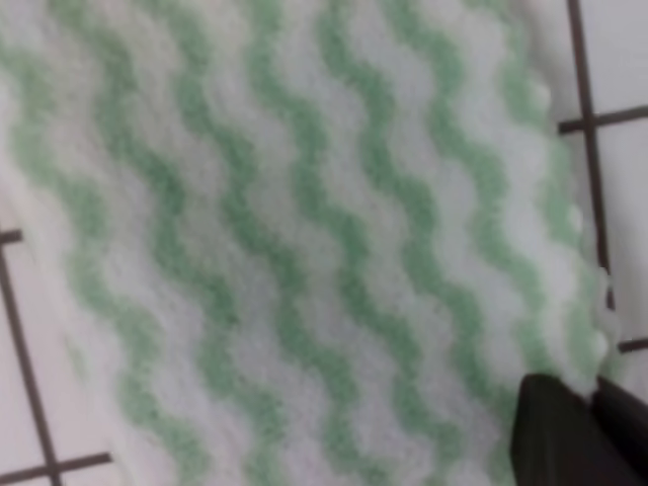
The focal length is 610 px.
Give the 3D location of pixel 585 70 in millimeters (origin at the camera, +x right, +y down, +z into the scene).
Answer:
(57, -40, 130)

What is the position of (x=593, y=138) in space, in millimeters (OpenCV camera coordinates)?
(60, -26, 132)

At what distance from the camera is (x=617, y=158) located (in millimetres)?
133

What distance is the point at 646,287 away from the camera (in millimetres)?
138

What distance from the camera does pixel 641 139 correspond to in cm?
13.3

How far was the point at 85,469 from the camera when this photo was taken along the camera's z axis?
0.447ft

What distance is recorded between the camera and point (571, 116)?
131mm

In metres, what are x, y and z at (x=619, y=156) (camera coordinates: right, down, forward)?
(0.066, -0.022, 0.133)

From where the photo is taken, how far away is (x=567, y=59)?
0.129m

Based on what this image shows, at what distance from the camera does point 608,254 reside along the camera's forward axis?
0.448 ft

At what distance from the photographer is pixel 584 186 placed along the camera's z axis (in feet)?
0.437

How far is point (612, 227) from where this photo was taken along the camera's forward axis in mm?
136
